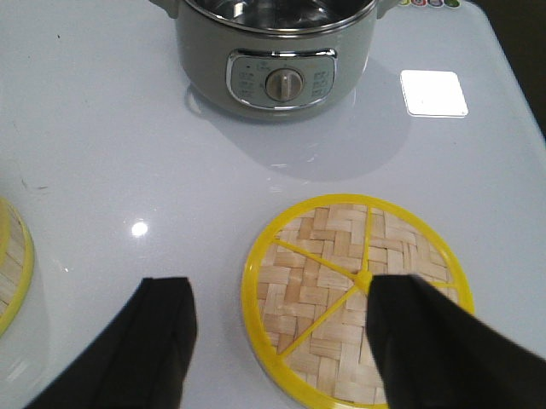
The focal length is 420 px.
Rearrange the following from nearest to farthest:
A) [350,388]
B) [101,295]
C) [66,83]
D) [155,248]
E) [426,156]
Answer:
[350,388] < [101,295] < [155,248] < [426,156] < [66,83]

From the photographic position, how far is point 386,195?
49.2 cm

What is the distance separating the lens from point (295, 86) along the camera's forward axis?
45.9cm

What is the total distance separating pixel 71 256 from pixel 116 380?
0.393 metres

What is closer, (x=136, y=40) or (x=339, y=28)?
(x=339, y=28)

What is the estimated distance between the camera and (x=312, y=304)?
381 millimetres

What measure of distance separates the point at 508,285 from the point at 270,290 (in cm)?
25.0

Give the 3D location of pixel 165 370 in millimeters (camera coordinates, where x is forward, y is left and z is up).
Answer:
(86, 21, -36)

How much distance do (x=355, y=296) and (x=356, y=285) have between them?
0.036 ft

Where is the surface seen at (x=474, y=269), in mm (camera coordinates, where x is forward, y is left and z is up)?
(446, -215, -79)

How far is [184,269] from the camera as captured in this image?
1.404ft

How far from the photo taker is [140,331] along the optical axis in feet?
0.298

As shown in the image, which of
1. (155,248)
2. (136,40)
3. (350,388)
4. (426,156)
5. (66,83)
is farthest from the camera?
(136,40)

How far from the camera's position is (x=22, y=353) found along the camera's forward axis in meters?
0.376

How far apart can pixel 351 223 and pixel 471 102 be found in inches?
11.40

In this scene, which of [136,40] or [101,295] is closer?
[101,295]

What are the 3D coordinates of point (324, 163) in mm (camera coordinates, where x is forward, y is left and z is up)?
(513, -66, 38)

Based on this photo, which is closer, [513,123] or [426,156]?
[426,156]

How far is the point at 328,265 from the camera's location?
399mm

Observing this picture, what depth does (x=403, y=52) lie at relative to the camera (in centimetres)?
63.6

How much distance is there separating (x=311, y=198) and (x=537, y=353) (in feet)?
0.871

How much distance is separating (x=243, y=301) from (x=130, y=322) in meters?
0.309

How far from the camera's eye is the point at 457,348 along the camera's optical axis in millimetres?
81
